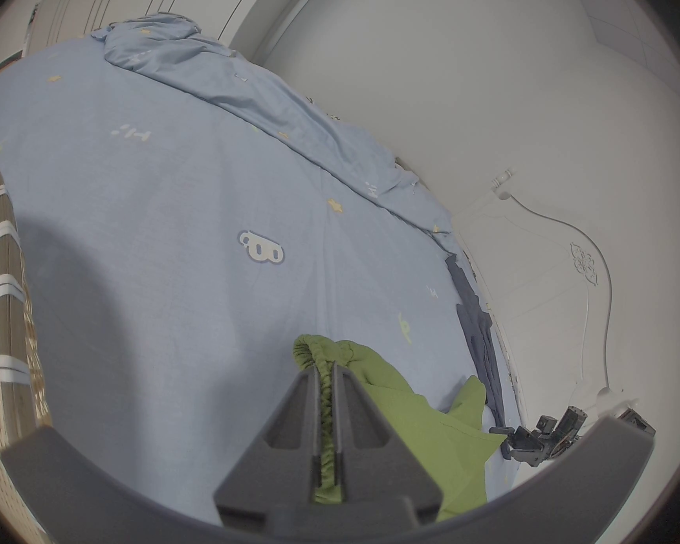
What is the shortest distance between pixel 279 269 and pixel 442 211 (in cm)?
81.7

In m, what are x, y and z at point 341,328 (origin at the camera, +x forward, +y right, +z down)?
(0.225, 0.002, 0.063)

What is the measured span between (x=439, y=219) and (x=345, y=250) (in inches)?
23.86

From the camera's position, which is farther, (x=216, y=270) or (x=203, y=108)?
(x=203, y=108)

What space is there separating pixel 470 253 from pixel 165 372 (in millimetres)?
1359

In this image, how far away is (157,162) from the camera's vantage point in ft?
0.501

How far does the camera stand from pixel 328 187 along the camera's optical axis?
1.235 feet

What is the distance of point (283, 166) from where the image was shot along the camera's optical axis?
30.9 cm

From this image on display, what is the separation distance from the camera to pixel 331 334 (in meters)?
0.211

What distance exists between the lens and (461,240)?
118.0 centimetres

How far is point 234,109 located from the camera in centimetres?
28.6

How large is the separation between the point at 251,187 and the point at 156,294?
0.582ft

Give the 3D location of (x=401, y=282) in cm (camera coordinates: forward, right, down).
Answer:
(37.9, 11.6, 2.0)

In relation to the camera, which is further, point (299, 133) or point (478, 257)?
point (478, 257)

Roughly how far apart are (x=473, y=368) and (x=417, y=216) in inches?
18.55

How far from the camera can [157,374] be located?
93mm

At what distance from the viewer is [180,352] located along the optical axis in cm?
11.1

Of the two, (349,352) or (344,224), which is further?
(344,224)

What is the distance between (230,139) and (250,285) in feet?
0.813

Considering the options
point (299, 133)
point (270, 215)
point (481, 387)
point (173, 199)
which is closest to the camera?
point (173, 199)

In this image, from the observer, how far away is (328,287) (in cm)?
24.2

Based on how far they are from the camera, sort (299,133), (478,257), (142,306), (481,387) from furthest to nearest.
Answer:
1. (478,257)
2. (299,133)
3. (481,387)
4. (142,306)

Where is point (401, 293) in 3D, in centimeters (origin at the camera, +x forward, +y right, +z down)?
(35.8, 11.0, 3.9)
